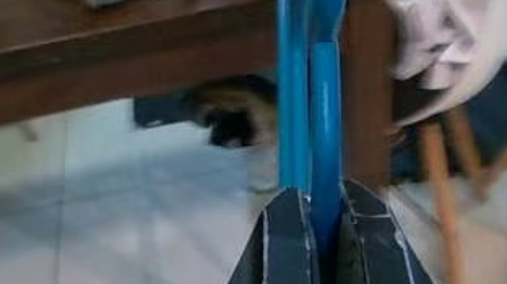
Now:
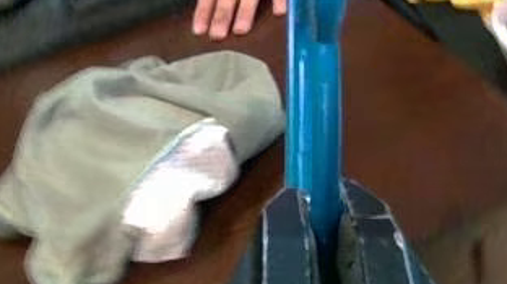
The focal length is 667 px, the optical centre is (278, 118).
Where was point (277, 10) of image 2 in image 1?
out of view
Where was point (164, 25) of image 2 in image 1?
out of view
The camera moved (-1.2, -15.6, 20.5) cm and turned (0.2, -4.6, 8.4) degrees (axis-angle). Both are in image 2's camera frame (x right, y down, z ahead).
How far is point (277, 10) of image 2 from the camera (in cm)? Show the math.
In image 1: out of view, so can't triangulate
Depth by eye ≈ 53.2 cm
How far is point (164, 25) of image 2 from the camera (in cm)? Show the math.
In image 1: out of view, so can't triangulate
Depth by eye ≈ 56.6 cm
